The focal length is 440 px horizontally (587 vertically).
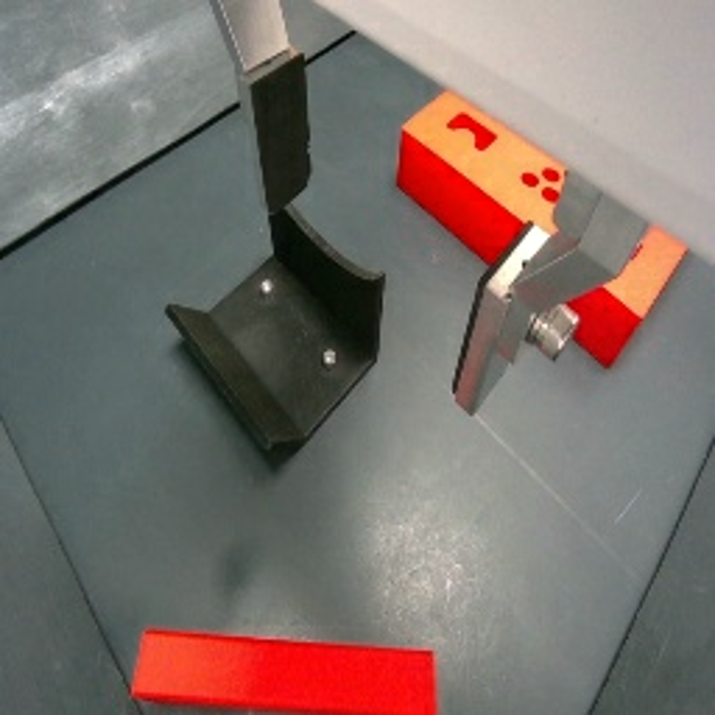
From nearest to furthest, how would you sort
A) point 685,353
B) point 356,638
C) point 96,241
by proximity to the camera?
point 356,638
point 685,353
point 96,241

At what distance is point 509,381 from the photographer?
33.7cm

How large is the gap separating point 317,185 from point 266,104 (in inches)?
11.37

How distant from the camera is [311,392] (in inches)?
12.70

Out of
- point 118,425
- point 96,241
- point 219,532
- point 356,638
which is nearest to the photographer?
point 356,638

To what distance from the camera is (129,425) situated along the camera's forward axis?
1.035 feet

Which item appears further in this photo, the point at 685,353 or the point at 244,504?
the point at 685,353

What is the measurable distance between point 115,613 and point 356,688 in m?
0.153

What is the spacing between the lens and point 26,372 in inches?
13.16

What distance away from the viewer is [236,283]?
0.376 meters

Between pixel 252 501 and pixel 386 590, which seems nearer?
pixel 386 590

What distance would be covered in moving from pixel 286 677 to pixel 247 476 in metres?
0.110

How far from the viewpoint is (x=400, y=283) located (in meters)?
0.379

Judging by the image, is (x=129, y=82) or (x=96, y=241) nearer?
(x=96, y=241)

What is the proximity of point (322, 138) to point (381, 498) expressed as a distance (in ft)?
1.002

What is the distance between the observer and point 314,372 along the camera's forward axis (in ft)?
1.082

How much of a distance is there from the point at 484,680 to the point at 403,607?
5.4cm

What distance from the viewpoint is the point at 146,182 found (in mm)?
431

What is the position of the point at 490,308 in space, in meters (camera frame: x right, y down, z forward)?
(0.037, -0.010, 0.114)

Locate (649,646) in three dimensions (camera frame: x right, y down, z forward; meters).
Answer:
(0.169, 0.122, 0.243)

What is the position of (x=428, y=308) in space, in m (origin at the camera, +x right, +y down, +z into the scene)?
(0.067, -0.031, 0.367)

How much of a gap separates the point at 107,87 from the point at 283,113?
1.181ft

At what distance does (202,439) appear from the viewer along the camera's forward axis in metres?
0.312
